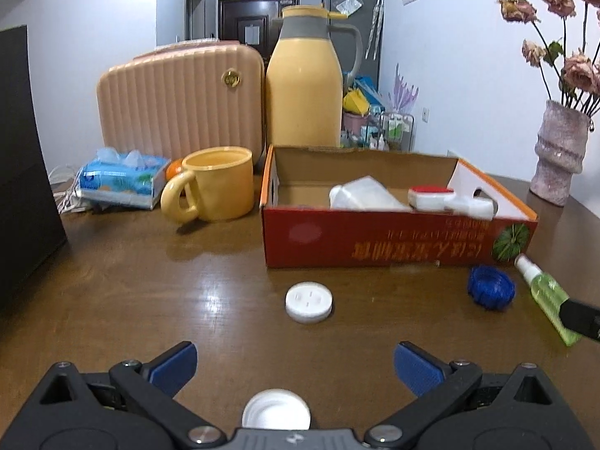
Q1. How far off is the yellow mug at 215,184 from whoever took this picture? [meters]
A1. 0.365 m or so.

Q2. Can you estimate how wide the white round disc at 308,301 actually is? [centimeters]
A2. I'd put it at 4.2 cm.

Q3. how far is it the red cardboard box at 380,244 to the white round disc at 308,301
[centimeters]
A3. About 9.6 cm apart.

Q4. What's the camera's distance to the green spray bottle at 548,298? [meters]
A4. 0.249 m or so.

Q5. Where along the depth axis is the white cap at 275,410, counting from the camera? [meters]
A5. About 0.178 m.

